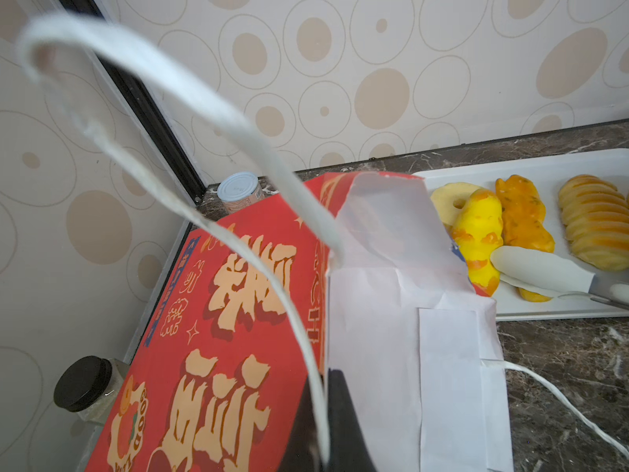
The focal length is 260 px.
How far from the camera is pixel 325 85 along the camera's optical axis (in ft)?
1.60

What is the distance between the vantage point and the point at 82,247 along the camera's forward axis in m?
0.38

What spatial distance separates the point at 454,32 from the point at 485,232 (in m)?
0.34

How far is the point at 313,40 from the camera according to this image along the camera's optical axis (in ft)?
1.45

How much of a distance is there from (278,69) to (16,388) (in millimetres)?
532

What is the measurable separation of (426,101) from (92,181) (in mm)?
581

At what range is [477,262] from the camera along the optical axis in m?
0.30

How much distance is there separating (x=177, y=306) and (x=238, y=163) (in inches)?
18.53

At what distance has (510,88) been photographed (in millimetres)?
482

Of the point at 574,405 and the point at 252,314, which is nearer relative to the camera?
the point at 252,314

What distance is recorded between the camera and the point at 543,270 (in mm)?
262

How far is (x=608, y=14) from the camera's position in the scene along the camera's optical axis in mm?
404

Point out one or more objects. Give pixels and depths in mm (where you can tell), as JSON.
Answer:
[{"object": "ridged loaf", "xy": [598, 228], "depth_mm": 312}, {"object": "red paper bag", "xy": [227, 327], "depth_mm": 136}, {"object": "ring", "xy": [454, 196]}]

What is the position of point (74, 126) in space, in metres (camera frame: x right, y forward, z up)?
(-0.341, 0.388, 0.146)

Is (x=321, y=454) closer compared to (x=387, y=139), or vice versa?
(x=321, y=454)

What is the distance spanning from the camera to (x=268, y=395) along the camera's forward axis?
10.3 cm

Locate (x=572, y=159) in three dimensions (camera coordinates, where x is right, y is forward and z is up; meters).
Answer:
(0.437, 0.428, 0.121)

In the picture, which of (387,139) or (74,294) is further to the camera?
(387,139)
